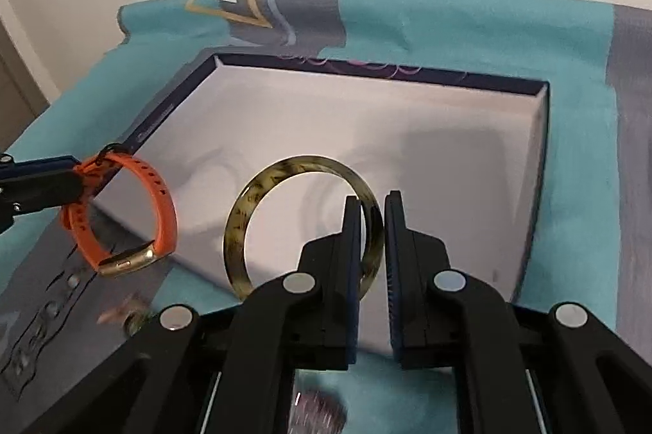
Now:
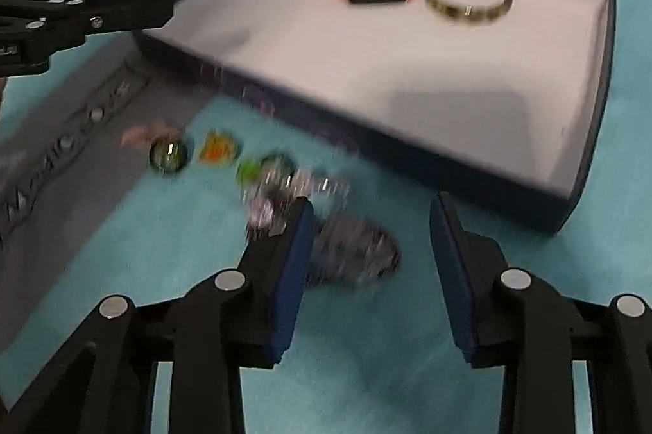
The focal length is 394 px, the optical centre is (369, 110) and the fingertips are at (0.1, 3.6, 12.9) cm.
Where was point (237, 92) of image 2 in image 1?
[191, 262]
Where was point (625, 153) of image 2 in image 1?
[562, 284]
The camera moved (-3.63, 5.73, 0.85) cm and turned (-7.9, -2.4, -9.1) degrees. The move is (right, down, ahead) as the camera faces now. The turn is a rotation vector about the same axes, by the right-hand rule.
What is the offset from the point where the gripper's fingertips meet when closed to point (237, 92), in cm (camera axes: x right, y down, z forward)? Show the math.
In image 1: (191, 262)
Lens distortion: too large to triangulate
Estimated depth: about 20.6 cm
Right of the camera: about -7.2 cm
Down from the camera: about -1.0 cm
From the fingertips = (right, down, depth) - fingertips = (-7.2, -1.0, 20.6) - (0.1, 3.6, 12.9) = (-7.3, -4.6, 7.7) cm
Is that point where the fingertips would close? no
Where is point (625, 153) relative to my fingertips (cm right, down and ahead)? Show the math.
In image 1: (562, 284)
Lens distortion: too large to triangulate
Estimated depth: about 16.6 cm
Right of the camera: about 12.8 cm
Down from the camera: about 2.1 cm
From the fingertips = (right, down, depth) - fingertips = (12.8, 2.1, 16.6) - (0.1, 3.6, 12.9) = (12.7, -1.5, 3.7) cm
Is that point where the fingertips would close? no
